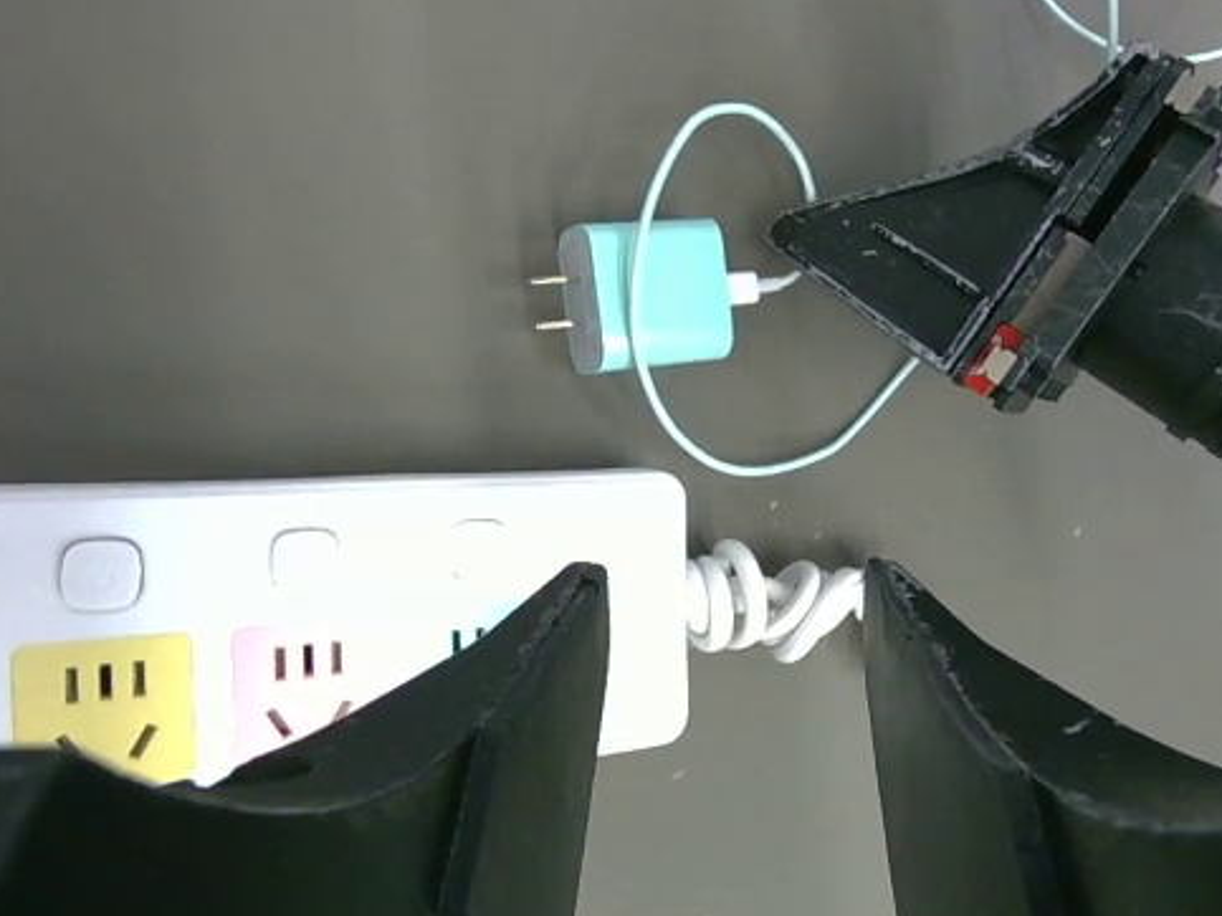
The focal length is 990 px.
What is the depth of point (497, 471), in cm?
28.8
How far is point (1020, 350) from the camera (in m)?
0.26
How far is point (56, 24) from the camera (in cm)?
23.4
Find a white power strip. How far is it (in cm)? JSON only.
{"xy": [165, 628], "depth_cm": 22.2}
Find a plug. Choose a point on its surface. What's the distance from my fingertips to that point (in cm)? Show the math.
Where the fingertips would meet: pixel (732, 587), depth: about 14.9 cm
Plug: pixel (689, 294), depth: about 28.8 cm
Forward = object depth - fingertip depth = 28.8 - 14.9 = 13.9 cm
Right of the fingertips: about -1.2 cm
Down from the fingertips: about -6.7 cm
Straight-line distance = sqrt(forward^2 + right^2 + down^2) = sqrt(13.9^2 + (-1.2)^2 + (-6.7)^2) = 15.5 cm
